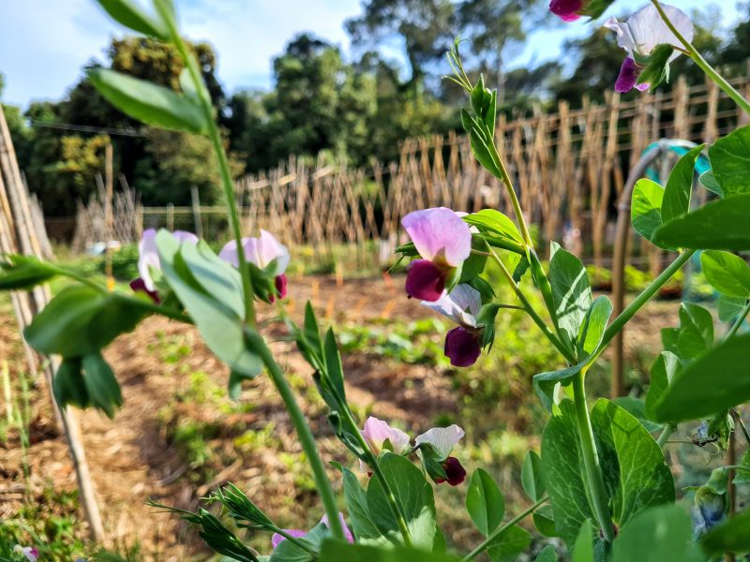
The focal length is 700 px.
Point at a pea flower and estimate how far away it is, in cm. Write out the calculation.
Pixel: (435, 250)
Endpoints: (426, 300), (443, 207)
Size in the image = √((443 − 426)² + (300 − 207)²) = 95 px
Physical size ≈ 3.4 cm
Depth = focal length × physical size ÷ size in the image = 700 × 3.4 ÷ 95 = 25.1 cm
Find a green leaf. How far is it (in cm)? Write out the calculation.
Pixel: (617, 465)
Endpoints: (542, 463), (669, 472)
Size in the image = √((669 − 542)² + (472 − 463)²) = 127 px
Physical size ≈ 4.8 cm
Depth = focal length × physical size ÷ size in the image = 700 × 4.8 ÷ 127 = 26.5 cm
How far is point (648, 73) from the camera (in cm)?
30.0
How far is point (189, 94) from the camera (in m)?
0.184
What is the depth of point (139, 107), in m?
0.175
